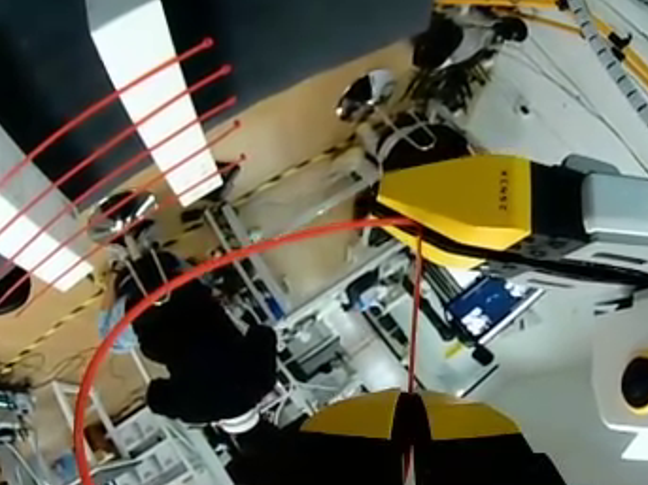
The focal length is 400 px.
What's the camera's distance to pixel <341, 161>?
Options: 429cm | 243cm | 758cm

243cm

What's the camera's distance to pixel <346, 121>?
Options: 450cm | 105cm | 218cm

218cm

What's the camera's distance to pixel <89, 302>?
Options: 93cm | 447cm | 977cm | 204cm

204cm

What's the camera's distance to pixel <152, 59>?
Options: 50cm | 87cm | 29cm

29cm

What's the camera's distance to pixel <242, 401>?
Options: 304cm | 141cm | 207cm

141cm

